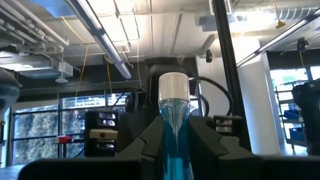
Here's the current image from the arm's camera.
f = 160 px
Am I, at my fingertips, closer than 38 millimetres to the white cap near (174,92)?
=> yes
